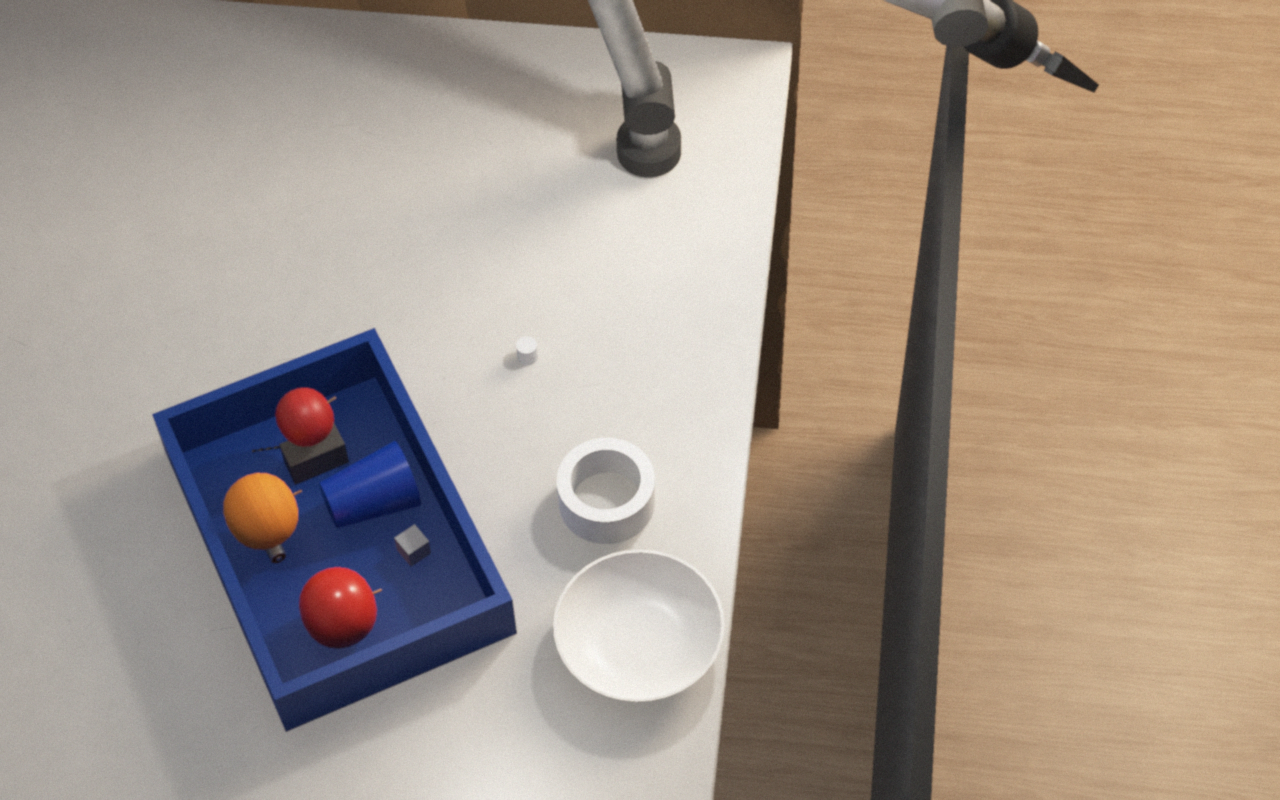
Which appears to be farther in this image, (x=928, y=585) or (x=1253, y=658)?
(x=1253, y=658)

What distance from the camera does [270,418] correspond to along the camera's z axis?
103.52 inches

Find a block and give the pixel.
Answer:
(412,545)

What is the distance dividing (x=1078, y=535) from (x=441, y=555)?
134.6 centimetres

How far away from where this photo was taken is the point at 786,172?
10.297 ft

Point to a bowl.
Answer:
[638, 625]

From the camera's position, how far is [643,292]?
2719mm

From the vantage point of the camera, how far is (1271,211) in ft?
12.738

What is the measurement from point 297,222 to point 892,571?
979 millimetres

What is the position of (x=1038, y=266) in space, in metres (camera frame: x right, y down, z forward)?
(0.648, -0.217, 3.829)

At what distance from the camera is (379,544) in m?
2.537

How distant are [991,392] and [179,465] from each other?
1.580 meters

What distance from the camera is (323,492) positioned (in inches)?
98.93

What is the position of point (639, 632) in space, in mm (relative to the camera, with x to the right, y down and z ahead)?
(-1, 244, 2472)

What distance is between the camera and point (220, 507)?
2567mm

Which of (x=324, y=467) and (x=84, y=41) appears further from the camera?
(x=84, y=41)

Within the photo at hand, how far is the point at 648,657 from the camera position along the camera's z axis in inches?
96.67

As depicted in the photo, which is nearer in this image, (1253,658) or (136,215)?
(136,215)

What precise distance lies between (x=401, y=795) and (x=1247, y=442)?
1.756 metres
